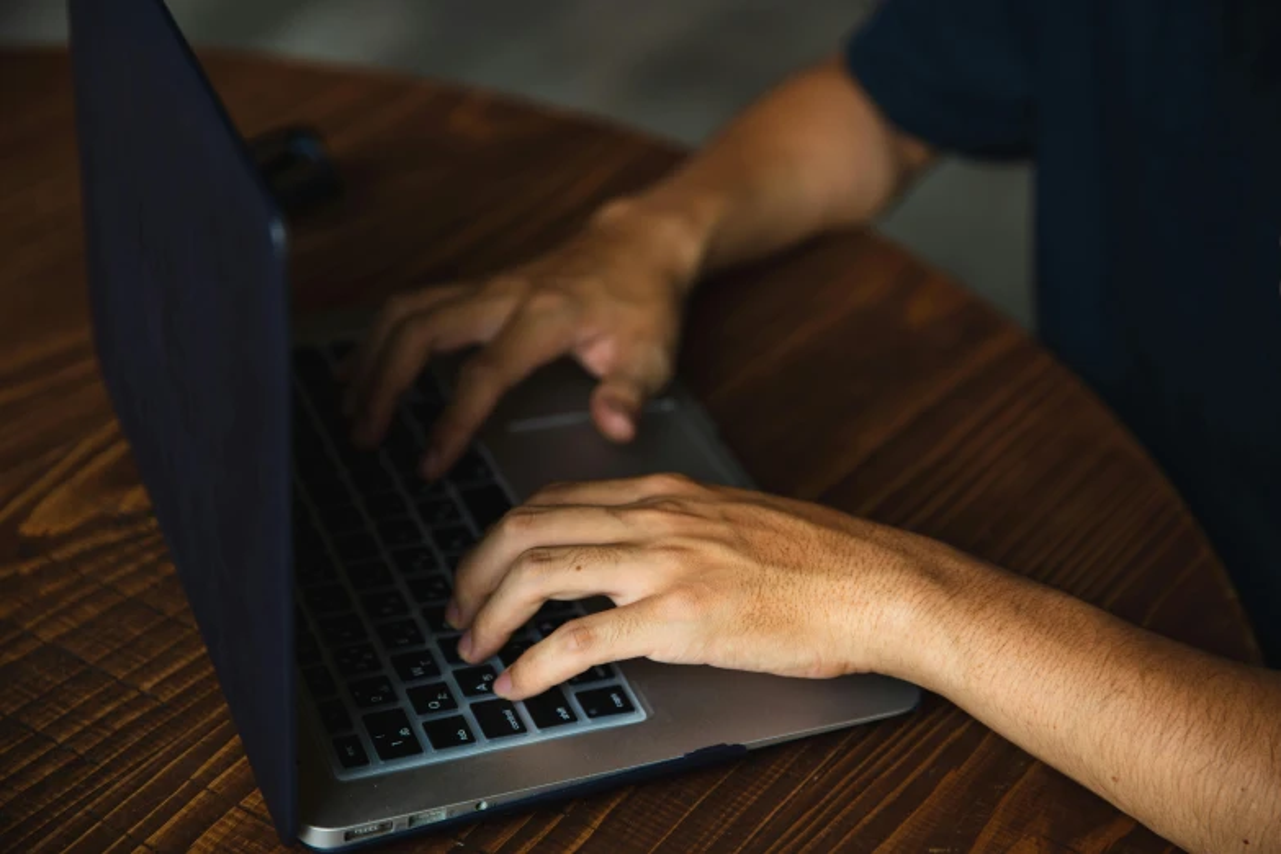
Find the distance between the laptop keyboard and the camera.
0.874 m
